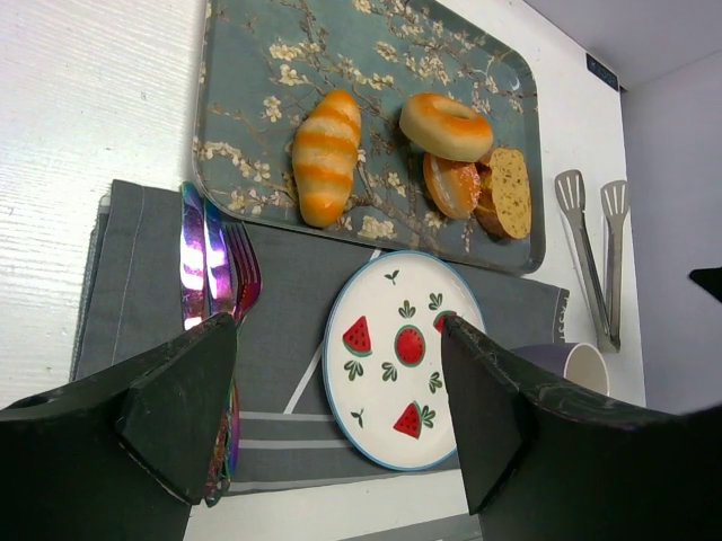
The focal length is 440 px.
**Question:** I need the approach-axis distance from the fingertips to the cup at <581, 364>. Report lengths in centimetres.
**Answer:** 13.6

**Question:** how much further does the gripper need to advance to be level with the blue flowered tray at <248, 90>
Report lengths in centimetres.
**Answer:** 28.0

**Question:** Is the closest approach of the TCP's axis to the striped elongated roll at <326, 156> within 4cm? (yes/no)
**Answer:** no

**Question:** Quick sanity check: is the bread slice at <510, 193> closer than 27cm to the end effector tips? (yes/no)
**Answer:** no

**Question:** Which is closer to your fingertips, the white plate at <371, 389> or the oval orange bun at <451, 184>?
**Answer:** white plate

**Question:** How far to the side of the end effector does the cup at <581, 364> lie in centimetres? Count right as positive.
**Answer:** 24.1

